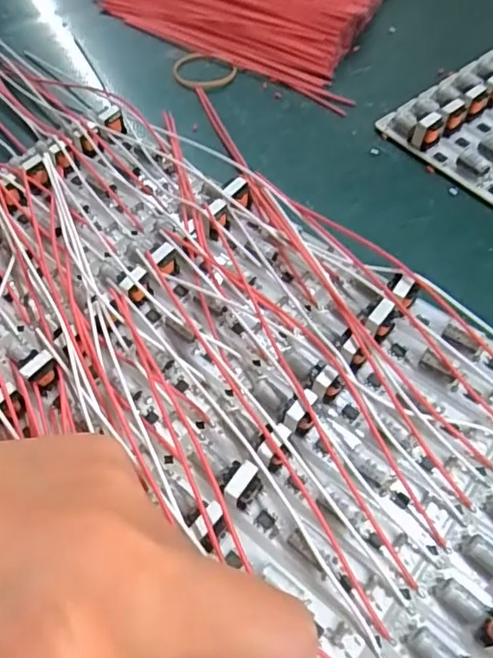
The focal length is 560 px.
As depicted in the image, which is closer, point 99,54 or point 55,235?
point 55,235

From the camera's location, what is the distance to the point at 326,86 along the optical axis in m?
0.279

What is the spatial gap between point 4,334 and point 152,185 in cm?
8.8

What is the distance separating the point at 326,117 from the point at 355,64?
0.142ft

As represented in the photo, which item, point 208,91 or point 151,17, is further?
point 151,17

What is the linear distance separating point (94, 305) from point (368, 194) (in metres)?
0.128

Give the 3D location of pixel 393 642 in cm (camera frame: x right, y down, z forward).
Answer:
(3.9, 8.4, 15.6)

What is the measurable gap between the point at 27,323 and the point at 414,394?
0.138m

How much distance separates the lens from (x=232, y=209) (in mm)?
226

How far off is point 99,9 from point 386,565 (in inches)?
12.58

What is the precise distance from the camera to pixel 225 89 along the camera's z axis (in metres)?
0.281

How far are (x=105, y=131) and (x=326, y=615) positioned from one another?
0.205 meters

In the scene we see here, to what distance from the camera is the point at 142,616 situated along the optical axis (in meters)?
0.100

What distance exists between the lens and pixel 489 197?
24.0 centimetres

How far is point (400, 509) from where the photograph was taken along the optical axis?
17.4 centimetres

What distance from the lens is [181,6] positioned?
0.310m

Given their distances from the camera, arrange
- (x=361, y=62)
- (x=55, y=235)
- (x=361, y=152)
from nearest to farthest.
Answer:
1. (x=55, y=235)
2. (x=361, y=152)
3. (x=361, y=62)

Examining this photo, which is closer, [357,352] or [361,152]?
[357,352]

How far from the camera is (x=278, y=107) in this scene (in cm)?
27.3

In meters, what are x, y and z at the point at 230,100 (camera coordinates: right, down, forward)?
(-0.009, -0.115, 0.277)

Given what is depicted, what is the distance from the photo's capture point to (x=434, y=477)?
17.9 cm

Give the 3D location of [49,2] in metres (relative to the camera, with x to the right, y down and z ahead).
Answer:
(-0.122, -0.202, 0.328)

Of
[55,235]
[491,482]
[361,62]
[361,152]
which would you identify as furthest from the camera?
[361,62]
